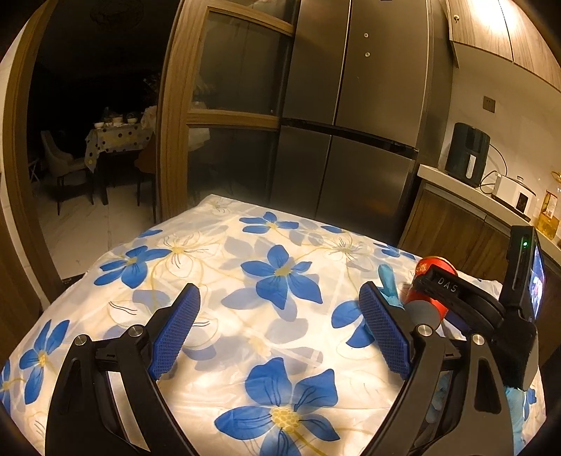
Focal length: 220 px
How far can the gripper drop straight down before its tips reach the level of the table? I'd estimate 7.3 centimeters.
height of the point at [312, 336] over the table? It's 0.0 centimeters up.
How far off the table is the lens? It's 16.3 centimeters up.
